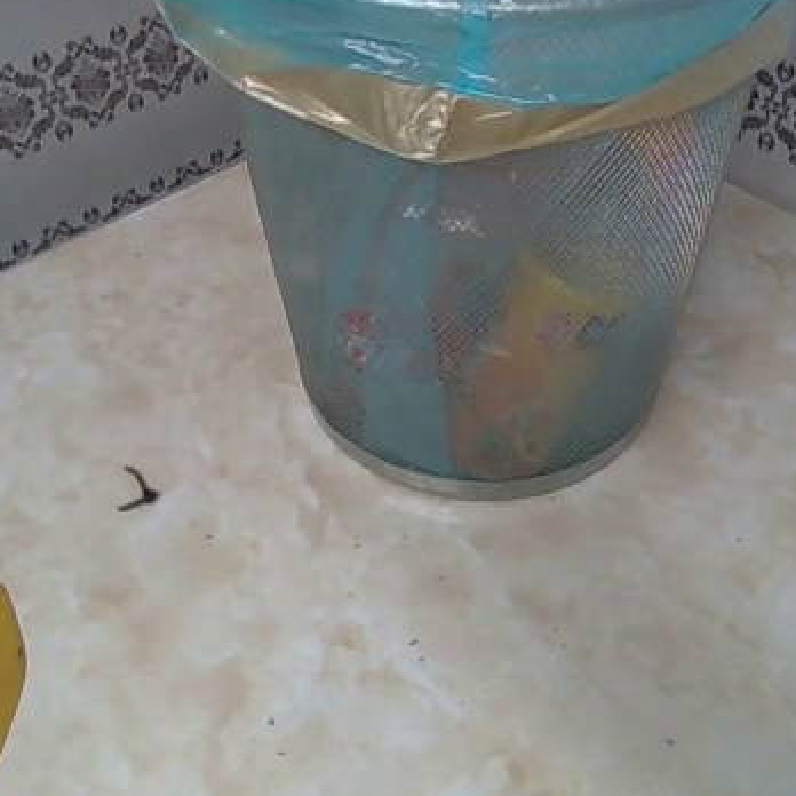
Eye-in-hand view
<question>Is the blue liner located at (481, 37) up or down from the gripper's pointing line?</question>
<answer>Up</answer>
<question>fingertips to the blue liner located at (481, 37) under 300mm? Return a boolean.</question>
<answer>True</answer>
